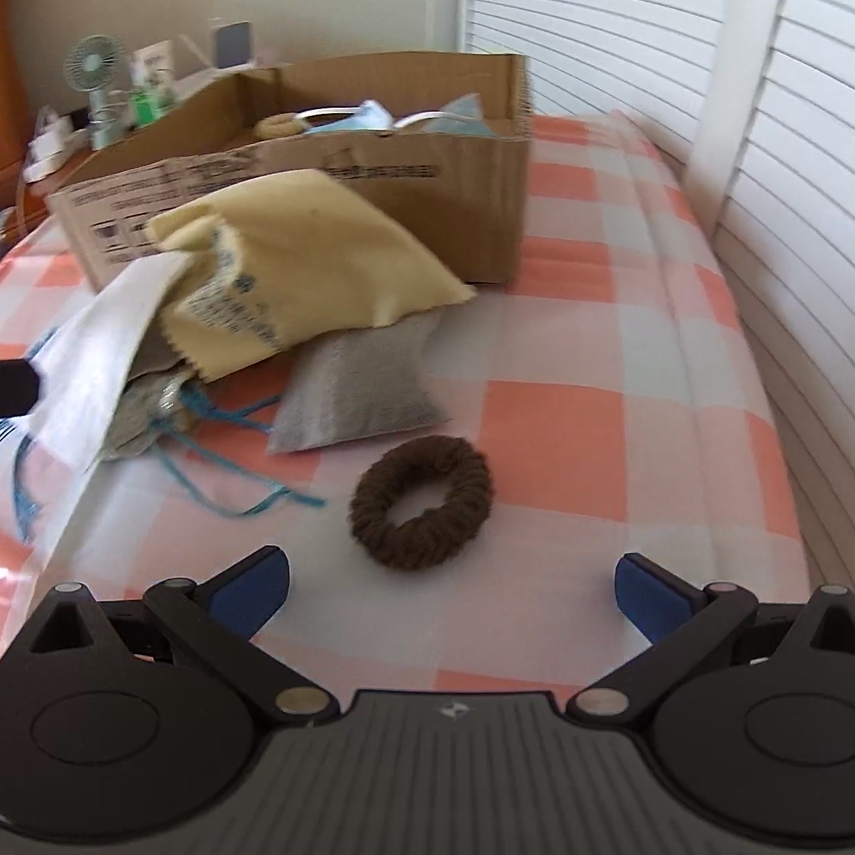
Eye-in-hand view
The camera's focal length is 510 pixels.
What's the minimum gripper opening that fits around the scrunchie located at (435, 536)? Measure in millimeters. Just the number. 46
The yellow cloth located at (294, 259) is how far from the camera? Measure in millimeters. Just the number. 169
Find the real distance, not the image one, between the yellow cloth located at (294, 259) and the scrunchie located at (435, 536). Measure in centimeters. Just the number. 10.9
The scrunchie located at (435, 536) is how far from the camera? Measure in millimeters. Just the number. 147
